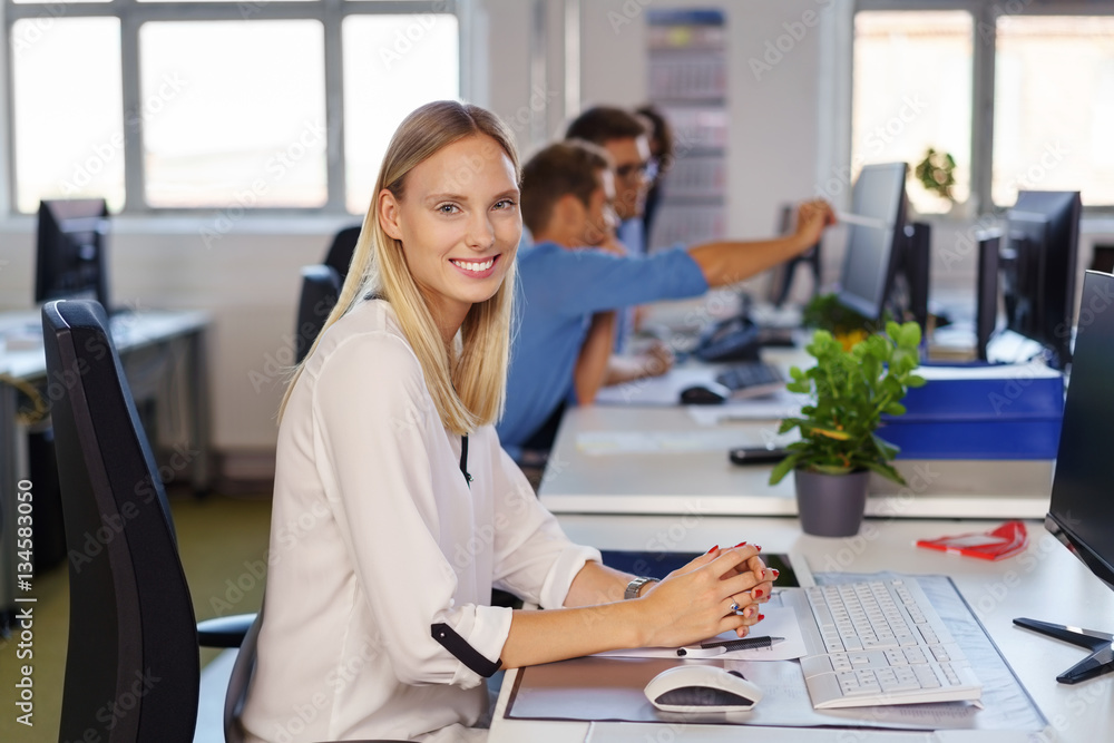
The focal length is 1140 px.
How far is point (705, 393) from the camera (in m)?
2.854
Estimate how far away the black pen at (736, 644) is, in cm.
128.7
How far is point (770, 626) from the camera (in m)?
1.281
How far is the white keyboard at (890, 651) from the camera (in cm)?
122.4
